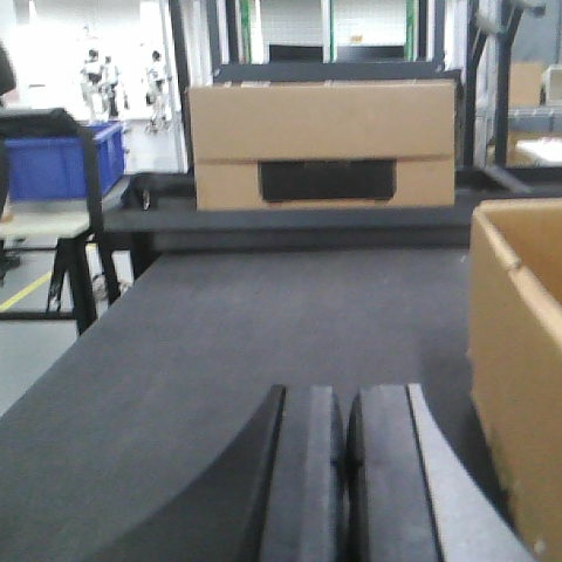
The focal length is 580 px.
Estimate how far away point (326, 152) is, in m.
1.041
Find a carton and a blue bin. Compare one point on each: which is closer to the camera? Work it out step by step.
Carton: pixel (248, 128), depth ≈ 101.3 cm
Blue bin: pixel (46, 164), depth ≈ 145.3 cm
Comparison: 101.3 < 145.3
Answer: carton
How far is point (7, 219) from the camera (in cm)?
142.2
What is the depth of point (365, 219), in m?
1.064
